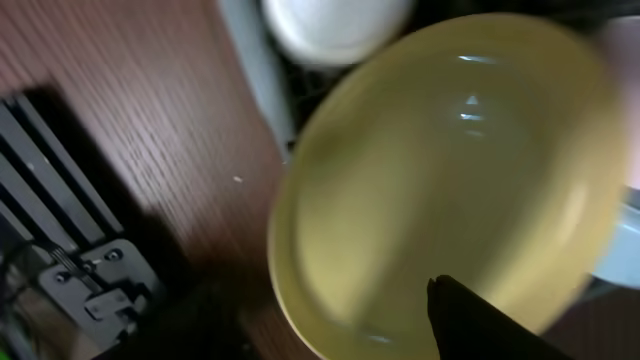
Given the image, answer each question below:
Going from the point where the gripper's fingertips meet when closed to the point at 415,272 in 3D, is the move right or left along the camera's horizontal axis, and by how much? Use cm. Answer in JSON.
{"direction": "right", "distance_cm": 5.6}

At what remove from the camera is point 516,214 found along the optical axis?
0.19 metres

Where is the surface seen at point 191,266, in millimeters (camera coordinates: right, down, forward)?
(-105, 69, 261)

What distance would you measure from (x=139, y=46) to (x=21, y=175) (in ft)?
0.35

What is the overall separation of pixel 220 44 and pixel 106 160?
0.364 ft

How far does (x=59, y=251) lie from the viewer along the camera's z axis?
212 millimetres

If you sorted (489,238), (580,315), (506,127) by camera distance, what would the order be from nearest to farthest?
(506,127)
(489,238)
(580,315)

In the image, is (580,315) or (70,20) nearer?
(70,20)

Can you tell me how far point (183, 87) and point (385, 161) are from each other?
0.14m

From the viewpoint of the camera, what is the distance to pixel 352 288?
182mm

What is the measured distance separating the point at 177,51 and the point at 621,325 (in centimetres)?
53.9

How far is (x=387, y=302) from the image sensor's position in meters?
0.19

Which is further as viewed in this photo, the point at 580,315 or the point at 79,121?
the point at 580,315

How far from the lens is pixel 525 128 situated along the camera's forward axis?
6.78 inches

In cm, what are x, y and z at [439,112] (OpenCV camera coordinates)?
(5.9, -3.4, 16.3)

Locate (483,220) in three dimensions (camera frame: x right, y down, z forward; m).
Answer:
(0.095, 0.024, 0.191)

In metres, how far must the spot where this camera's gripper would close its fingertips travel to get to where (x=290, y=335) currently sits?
0.24

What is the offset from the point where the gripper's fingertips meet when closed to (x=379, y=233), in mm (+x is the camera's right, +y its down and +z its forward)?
(32, -5, 84)

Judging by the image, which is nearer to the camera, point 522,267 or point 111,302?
point 522,267

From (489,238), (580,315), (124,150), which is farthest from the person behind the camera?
(580,315)

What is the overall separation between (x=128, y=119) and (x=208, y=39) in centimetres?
7.5

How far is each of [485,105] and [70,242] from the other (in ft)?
0.88

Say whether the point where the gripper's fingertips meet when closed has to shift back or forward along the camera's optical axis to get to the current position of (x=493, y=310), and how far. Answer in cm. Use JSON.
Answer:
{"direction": "back", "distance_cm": 2.4}

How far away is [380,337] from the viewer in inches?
7.57

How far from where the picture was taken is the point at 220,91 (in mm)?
219

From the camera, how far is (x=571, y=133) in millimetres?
169

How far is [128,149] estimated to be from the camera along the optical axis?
0.22 m
